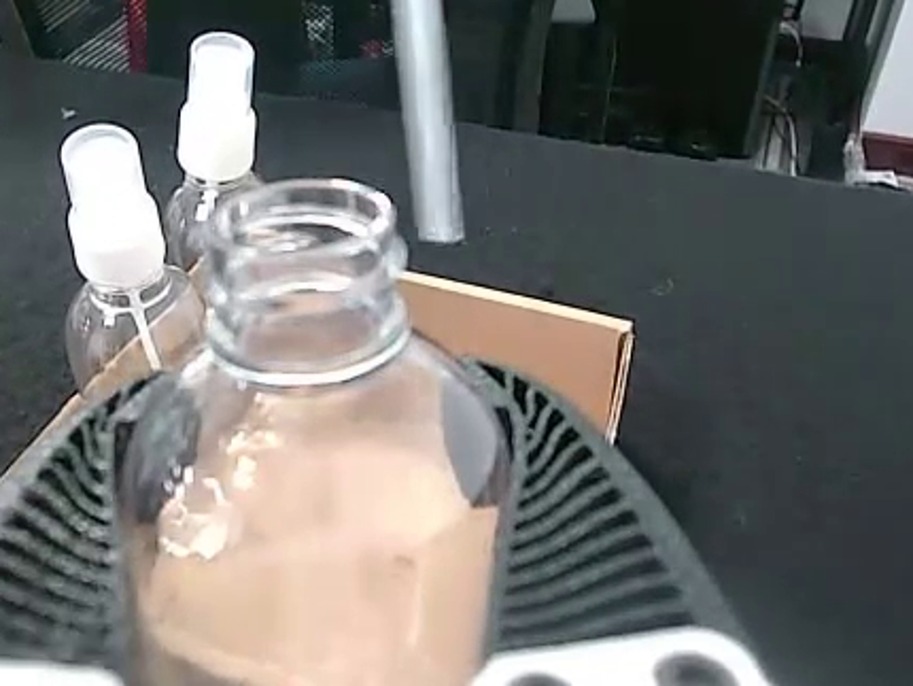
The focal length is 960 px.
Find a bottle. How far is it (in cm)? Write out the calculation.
Pixel: (311, 561)
Endpoints: (128, 458), (506, 458)
Apparent span = 506 - 128 = 378 px
Real span ~ 4.2 cm
Distance from the camera = focal length * real span / apparent span = 960 * 4.2 / 378 = 10.7 cm
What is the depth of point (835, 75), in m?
1.925
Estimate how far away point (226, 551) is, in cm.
10.0
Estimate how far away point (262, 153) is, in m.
0.453
